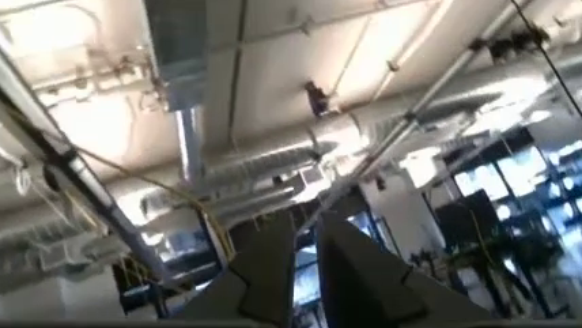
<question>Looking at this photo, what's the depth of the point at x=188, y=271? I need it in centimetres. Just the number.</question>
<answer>470.8</answer>
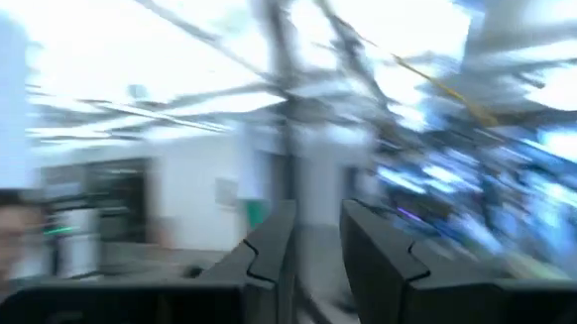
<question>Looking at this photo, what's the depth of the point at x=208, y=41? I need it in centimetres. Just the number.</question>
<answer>363.7</answer>
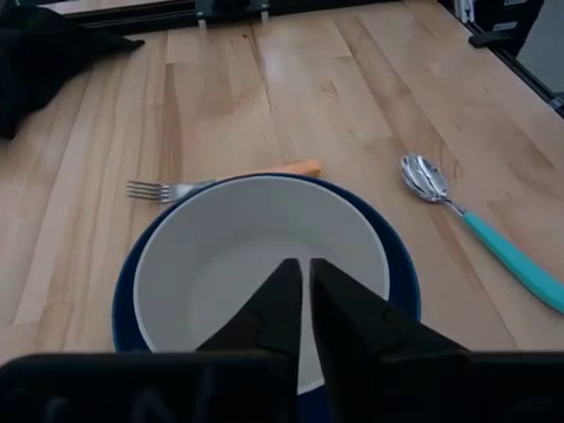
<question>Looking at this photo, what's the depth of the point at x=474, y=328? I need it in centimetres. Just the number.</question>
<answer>27.6</answer>
